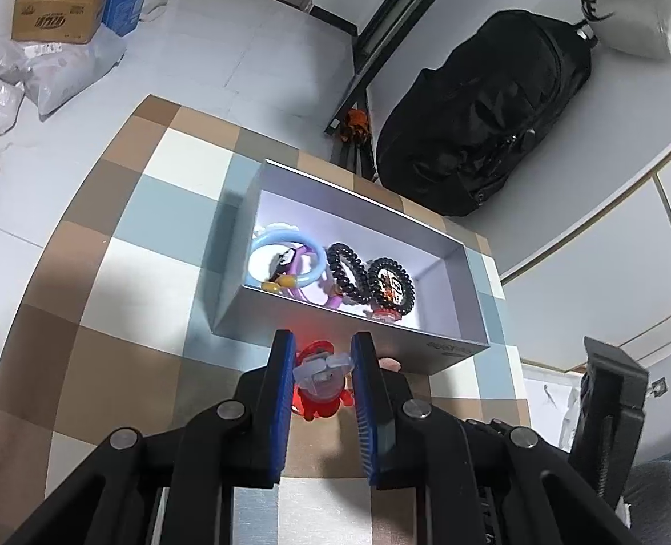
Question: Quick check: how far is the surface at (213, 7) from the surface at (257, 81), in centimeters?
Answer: 73.3 cm

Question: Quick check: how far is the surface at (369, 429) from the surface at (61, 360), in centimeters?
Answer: 16.8 cm

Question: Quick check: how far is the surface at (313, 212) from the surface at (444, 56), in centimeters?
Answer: 94.7 cm

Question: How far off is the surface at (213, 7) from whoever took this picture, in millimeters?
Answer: 1332 mm

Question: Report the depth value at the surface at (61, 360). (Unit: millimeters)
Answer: 142 mm

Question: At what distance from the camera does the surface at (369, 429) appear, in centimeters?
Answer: 7.7 cm

